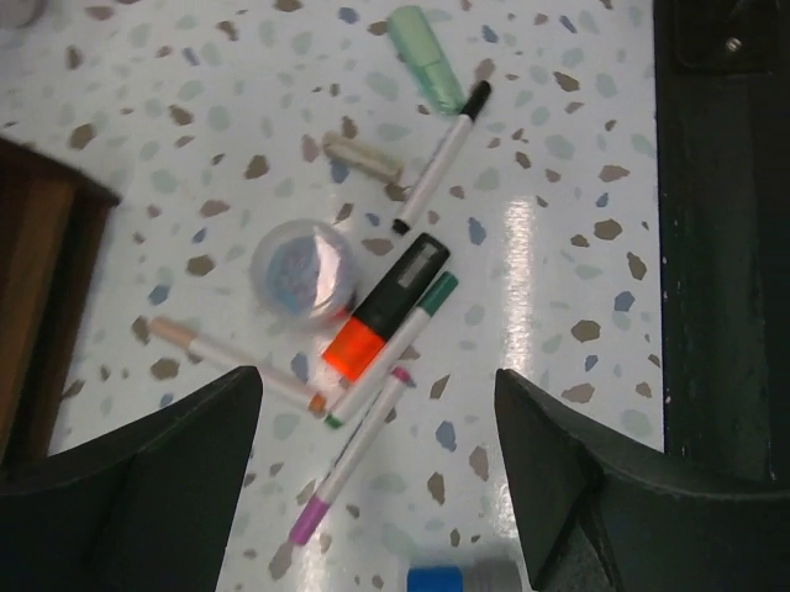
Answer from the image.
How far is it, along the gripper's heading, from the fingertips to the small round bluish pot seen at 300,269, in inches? ~4.6 in
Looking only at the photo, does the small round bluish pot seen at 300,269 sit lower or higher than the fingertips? higher
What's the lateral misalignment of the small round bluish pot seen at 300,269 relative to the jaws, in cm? 5.0 cm left
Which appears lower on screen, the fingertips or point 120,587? point 120,587
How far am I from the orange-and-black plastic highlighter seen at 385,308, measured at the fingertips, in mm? ~153 mm
